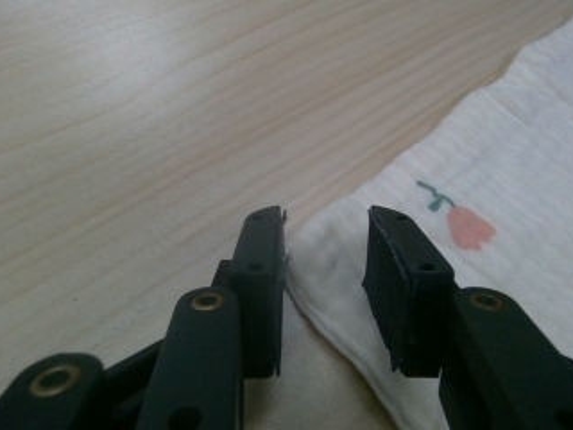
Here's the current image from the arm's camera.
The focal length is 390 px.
**Question:** Measured from the camera, is the cloth at [536, 180] farther than point [8, 339]?
(1) No (2) Yes
**Answer:** (2) Yes

**Question:** Is distance camera to point [68, 72] smaller than 30 centimeters?
(1) Yes (2) No
**Answer:** (1) Yes

**Question:** Length of the straight line joining point [326, 373] and the cloth at [536, 180]?
(1) 20.9 centimeters (2) 40.9 centimeters (3) 10.7 centimeters (4) 79.9 centimeters
**Answer:** (3) 10.7 centimeters

**Question:** Please tell me the depth of point [326, 373] as seen from the camera.
(1) 21.2 centimeters (2) 4.8 centimeters (3) 2.3 centimeters (4) 10.1 centimeters
**Answer:** (4) 10.1 centimeters

**Question:** What's the distance to point [131, 251] from the camera position?
(1) 40.8 centimeters (2) 21.4 centimeters (3) 5.9 centimeters (4) 11.2 centimeters
**Answer:** (4) 11.2 centimeters

**Question:** ok so point [246, 38] and point [305, 146], which one is further away from the camera in this shot
(1) point [305, 146] (2) point [246, 38]
**Answer:** (2) point [246, 38]

